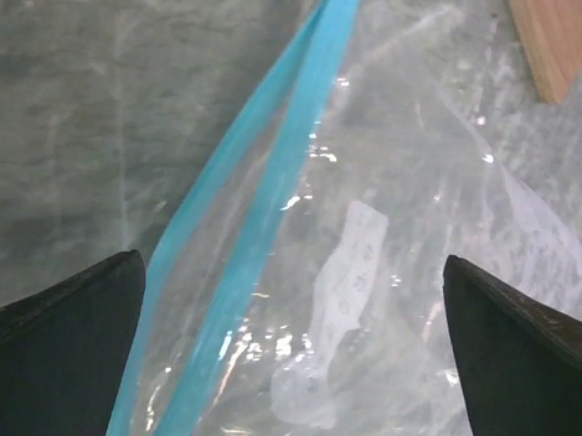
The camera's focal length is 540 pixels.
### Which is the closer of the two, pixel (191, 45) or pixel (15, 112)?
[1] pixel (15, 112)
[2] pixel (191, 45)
[1] pixel (15, 112)

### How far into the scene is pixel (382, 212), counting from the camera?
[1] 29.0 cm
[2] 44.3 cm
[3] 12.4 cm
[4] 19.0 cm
[1] 29.0 cm

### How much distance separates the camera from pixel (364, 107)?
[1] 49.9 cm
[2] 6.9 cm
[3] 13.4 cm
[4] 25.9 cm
[4] 25.9 cm

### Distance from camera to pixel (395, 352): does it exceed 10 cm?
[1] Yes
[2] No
[1] Yes

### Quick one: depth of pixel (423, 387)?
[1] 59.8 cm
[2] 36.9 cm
[2] 36.9 cm

